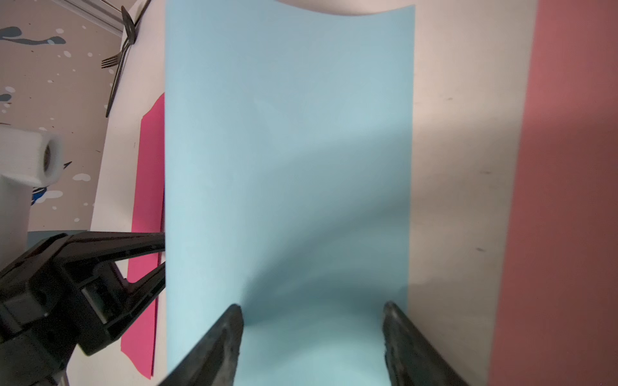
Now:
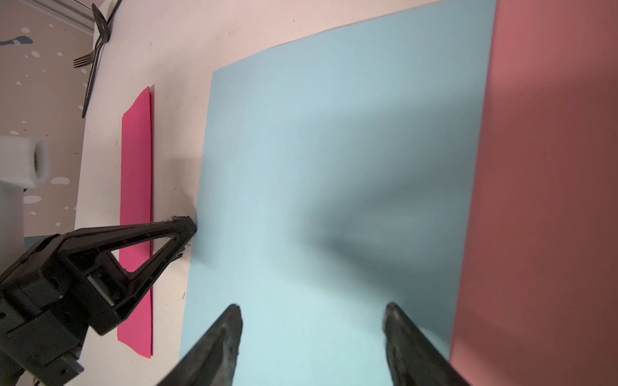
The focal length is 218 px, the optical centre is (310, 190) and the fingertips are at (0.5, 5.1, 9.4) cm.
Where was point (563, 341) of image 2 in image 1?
out of view
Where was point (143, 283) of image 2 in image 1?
[141, 299]
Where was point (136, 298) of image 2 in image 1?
[132, 316]
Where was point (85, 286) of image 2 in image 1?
[78, 300]
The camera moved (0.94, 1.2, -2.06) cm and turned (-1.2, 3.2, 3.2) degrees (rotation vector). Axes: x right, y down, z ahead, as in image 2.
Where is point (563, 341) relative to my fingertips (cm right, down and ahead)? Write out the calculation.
In image 1: out of view, so can't triangulate
Depth by eye ≈ 7.7 cm
Right of the camera ≈ 9.0 cm
Down from the camera ≈ 5.0 cm
Offset = (right, down, depth) − fingertips = (9.0, 5.0, 7.7) − (0.5, 5.1, 9.4) = (8.5, -0.1, -1.7) cm
Would the fingertips close on that exact spot? no
